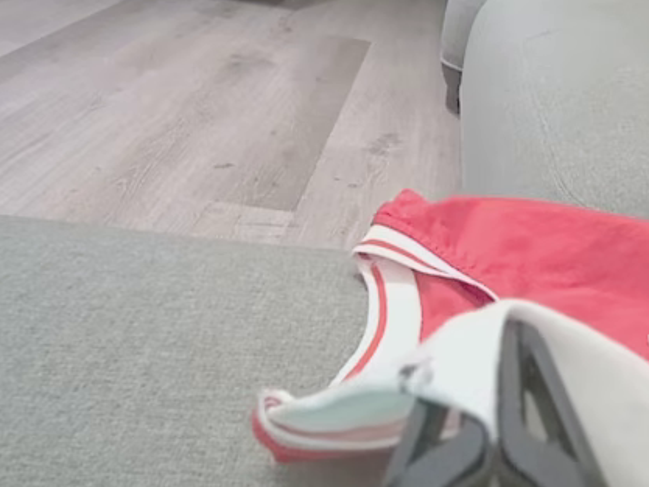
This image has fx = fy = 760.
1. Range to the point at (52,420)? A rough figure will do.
25 centimeters
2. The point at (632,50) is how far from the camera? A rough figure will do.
88 centimeters
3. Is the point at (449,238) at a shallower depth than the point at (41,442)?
no
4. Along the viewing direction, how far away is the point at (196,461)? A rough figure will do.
23 centimeters
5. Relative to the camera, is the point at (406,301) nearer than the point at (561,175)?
yes
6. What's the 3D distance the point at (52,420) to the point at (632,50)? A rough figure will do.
83 centimeters
